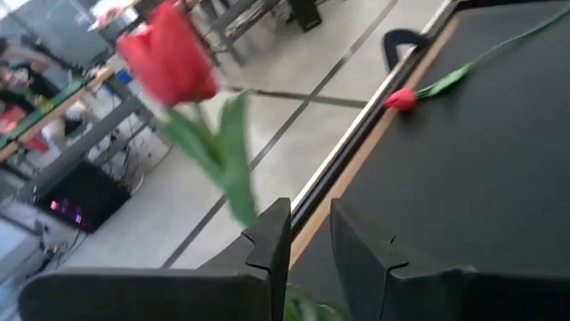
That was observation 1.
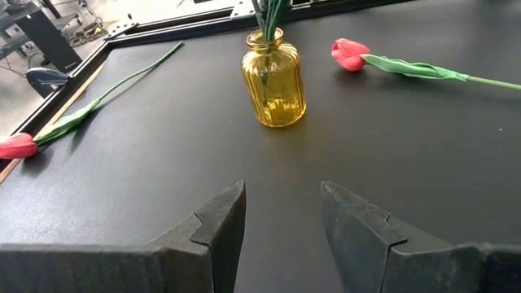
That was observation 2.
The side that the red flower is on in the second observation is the right.
